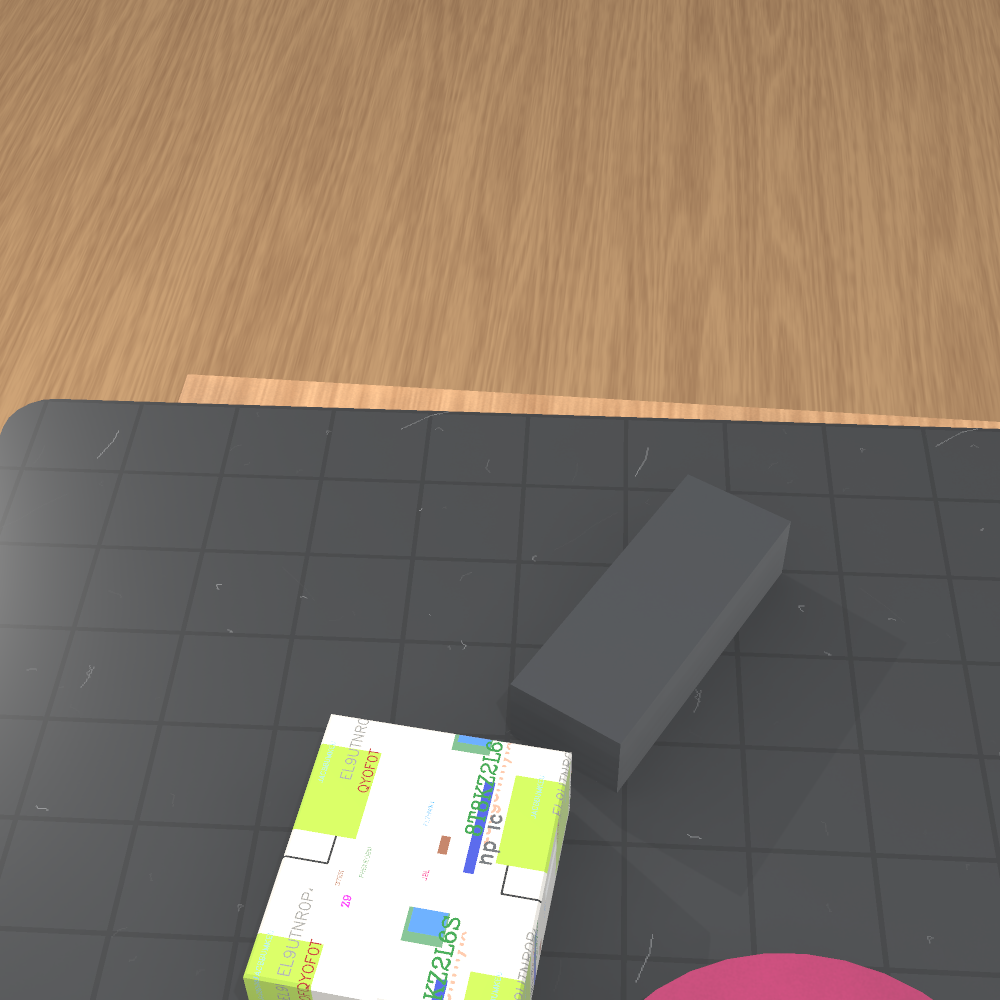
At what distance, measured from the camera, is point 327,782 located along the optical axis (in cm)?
44.4

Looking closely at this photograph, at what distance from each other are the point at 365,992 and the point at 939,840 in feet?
0.565

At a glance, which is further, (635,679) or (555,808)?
(635,679)

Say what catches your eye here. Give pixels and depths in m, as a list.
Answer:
- block (648, 631): 0.485 m

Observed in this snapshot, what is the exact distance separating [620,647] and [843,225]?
1443 millimetres

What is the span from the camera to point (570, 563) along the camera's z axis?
1.761 feet

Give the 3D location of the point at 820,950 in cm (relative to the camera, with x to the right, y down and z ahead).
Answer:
(8.7, 12.2, 44.0)

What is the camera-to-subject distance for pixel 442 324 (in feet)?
5.651

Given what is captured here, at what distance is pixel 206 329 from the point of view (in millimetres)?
1720

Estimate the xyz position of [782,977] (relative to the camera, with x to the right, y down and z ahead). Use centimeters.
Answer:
(6.7, 11.3, 38.3)

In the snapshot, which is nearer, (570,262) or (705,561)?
(705,561)

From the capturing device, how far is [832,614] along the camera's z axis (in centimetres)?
52.1

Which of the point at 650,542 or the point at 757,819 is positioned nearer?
the point at 757,819

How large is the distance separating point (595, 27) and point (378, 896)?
6.127 ft

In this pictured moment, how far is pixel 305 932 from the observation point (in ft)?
1.354

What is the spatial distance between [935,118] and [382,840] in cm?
174.0

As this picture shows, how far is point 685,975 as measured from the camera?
38.3 centimetres

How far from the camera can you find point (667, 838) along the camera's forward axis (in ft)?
1.524
